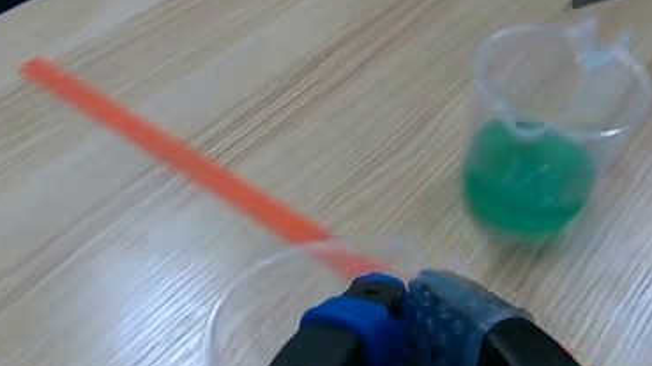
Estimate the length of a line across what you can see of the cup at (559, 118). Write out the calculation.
Real span ≈ 11.5 cm
Edge pixels: (549, 235), (568, 28)
Apparent span = √((568 - 549)² + (235 - 28)²) = 208 px
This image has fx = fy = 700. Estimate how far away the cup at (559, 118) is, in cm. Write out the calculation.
Depth = focal length × real span / apparent span = 700 × 11.5 / 208 = 38.7 cm
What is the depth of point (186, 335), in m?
0.349
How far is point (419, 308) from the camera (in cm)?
10.5
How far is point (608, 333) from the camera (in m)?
0.366
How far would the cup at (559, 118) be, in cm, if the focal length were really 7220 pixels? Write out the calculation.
Depth = focal length × real span / apparent span = 7220 × 11.5 / 208 = 399.2 cm
